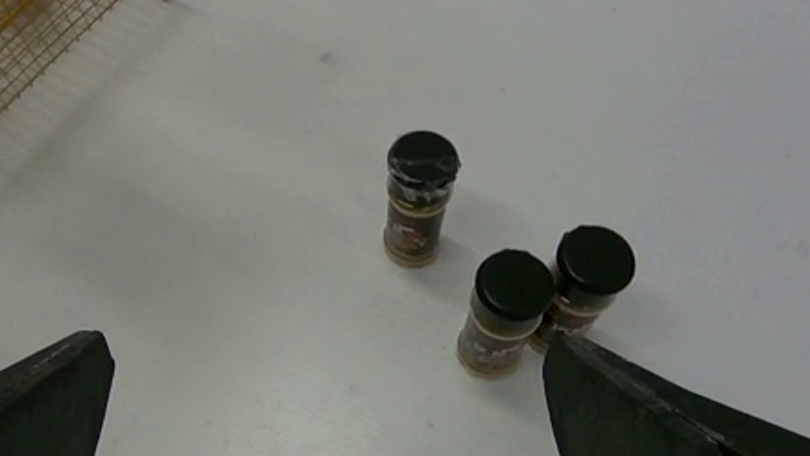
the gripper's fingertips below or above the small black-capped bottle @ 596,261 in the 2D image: below
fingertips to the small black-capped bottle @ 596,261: 27 centimetres
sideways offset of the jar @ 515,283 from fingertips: right: 10 centimetres
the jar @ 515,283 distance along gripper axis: 15 centimetres
